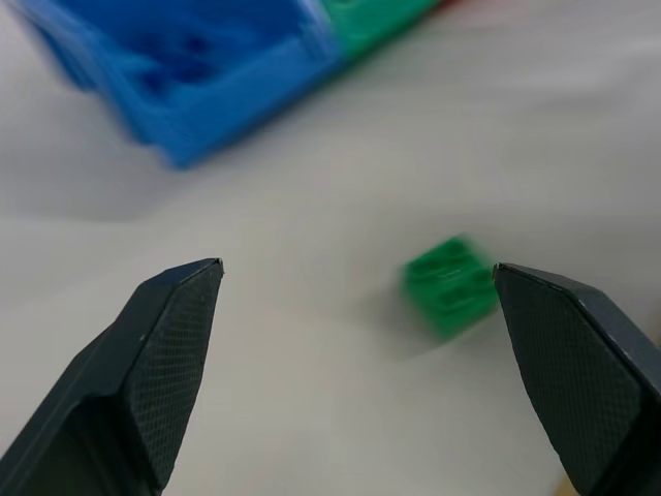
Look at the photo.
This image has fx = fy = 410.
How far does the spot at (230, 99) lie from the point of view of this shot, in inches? 9.0 inches
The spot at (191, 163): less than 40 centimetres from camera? Yes
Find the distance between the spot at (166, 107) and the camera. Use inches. 8.5 inches
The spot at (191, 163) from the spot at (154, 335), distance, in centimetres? 19.0 centimetres
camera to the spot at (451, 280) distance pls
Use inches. 6.5 inches
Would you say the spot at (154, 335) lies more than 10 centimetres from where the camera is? No
